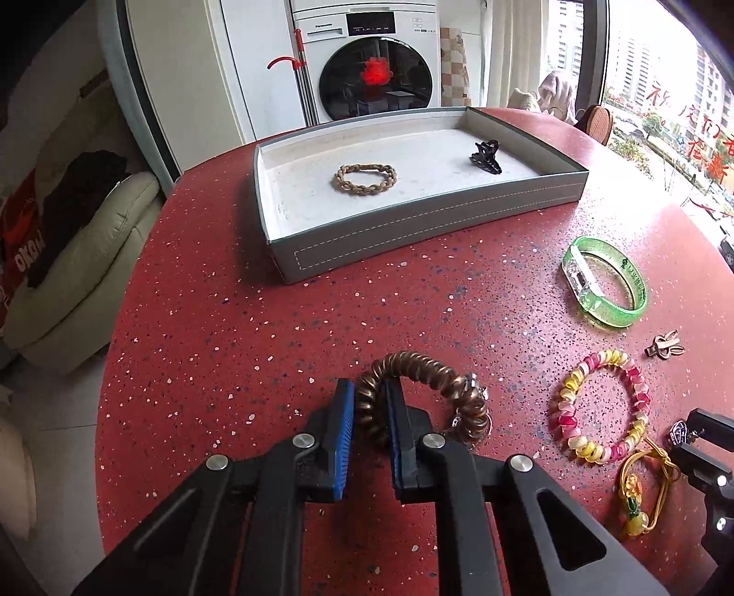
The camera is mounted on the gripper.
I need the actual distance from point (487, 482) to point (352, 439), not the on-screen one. 7.0 cm
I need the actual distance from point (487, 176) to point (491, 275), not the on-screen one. 13.2 cm
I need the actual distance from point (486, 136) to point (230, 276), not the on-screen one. 34.8 cm
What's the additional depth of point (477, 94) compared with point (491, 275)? 89.8 cm
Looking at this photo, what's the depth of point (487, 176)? 23.3 cm
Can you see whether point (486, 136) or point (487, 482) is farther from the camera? point (486, 136)
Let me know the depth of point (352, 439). 11.9 cm
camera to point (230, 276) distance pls 19.1 cm
